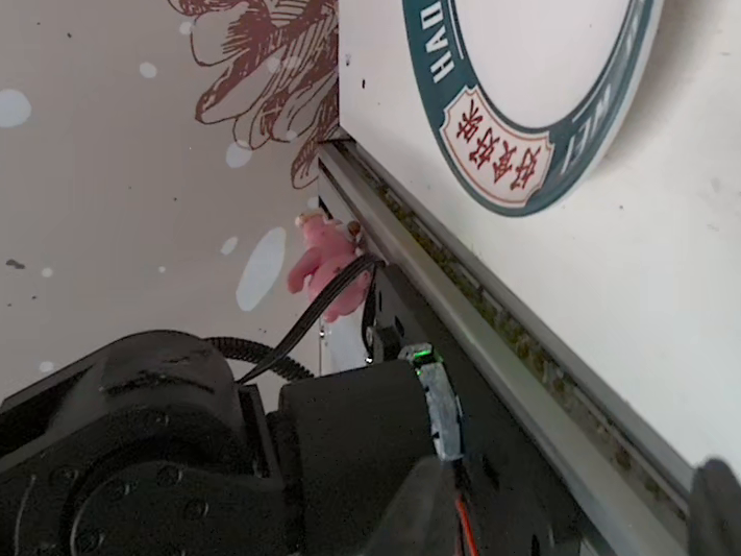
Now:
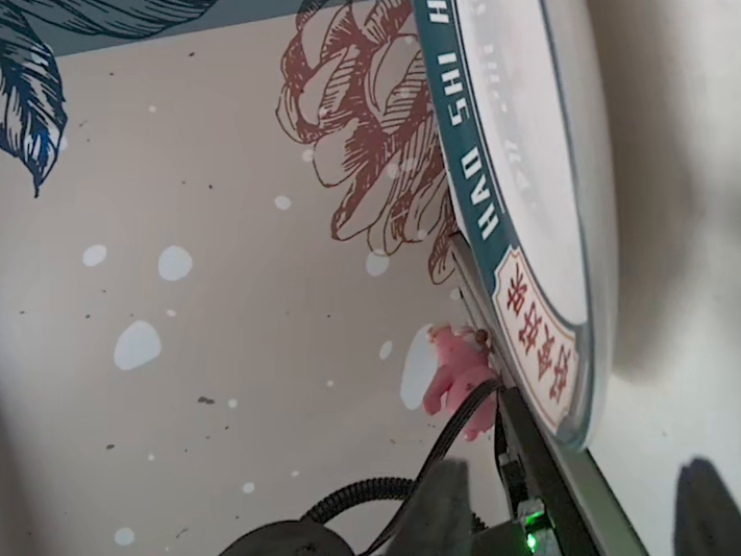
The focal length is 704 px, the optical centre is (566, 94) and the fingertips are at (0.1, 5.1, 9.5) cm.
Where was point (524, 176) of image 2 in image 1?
[505, 17]
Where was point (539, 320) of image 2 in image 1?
[496, 140]
